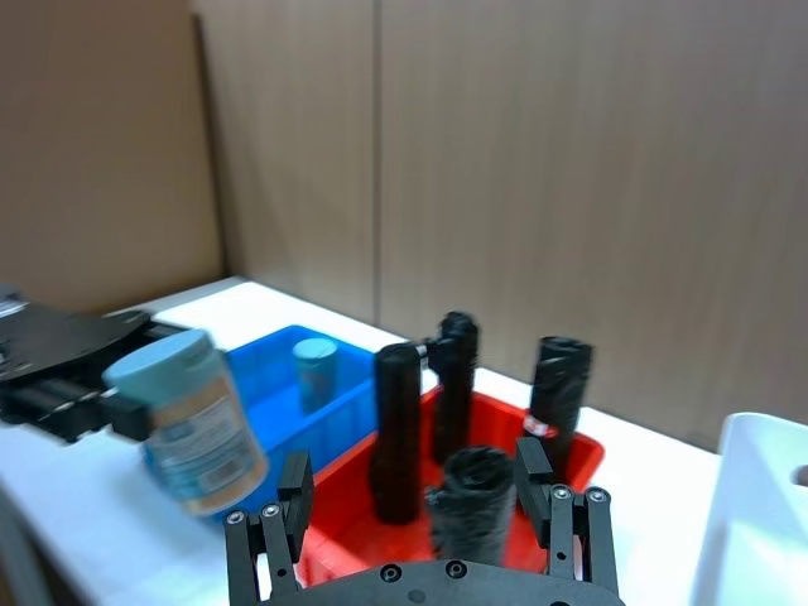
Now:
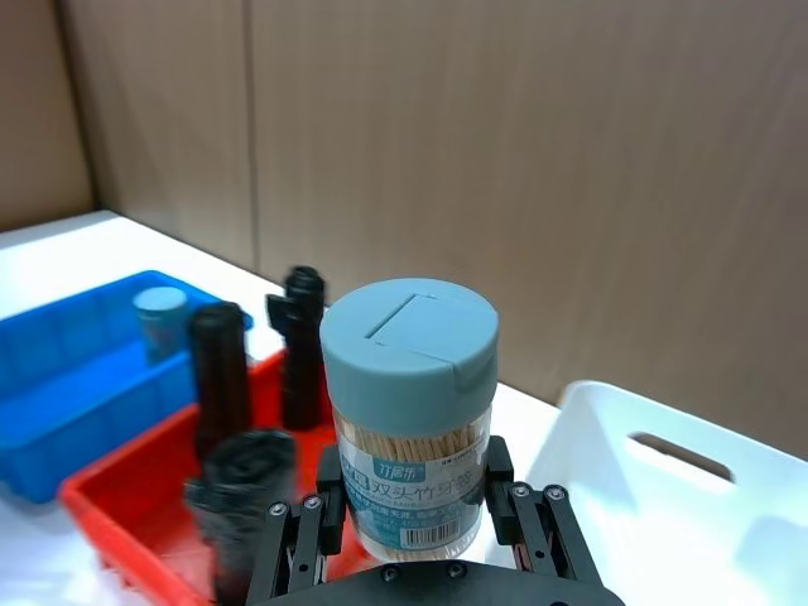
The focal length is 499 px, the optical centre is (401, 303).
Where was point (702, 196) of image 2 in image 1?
out of view
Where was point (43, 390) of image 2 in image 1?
hidden
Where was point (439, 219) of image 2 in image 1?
[564, 267]
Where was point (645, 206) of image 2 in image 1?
[782, 242]
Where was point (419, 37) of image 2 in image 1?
[543, 107]
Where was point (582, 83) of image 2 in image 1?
[708, 135]
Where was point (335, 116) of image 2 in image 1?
[459, 181]
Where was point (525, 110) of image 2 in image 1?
[650, 163]
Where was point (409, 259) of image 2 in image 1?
[533, 306]
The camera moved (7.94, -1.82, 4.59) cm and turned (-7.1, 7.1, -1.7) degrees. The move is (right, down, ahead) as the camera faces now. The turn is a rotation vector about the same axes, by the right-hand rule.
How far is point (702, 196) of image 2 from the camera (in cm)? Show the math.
Match in image 1: out of view, so can't triangulate
Estimated depth ≈ 41.1 cm
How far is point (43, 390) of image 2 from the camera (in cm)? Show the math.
Match in image 1: hidden, so can't triangulate
Estimated depth ≈ 49.1 cm
